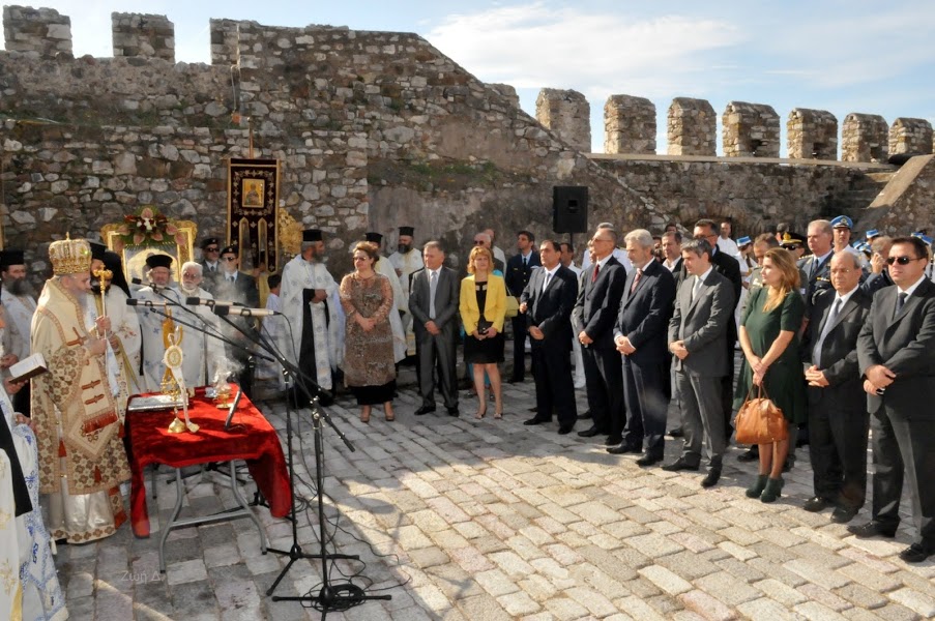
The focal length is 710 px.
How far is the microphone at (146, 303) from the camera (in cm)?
395.7
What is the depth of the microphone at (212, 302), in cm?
381.4
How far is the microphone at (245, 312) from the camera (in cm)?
387.5
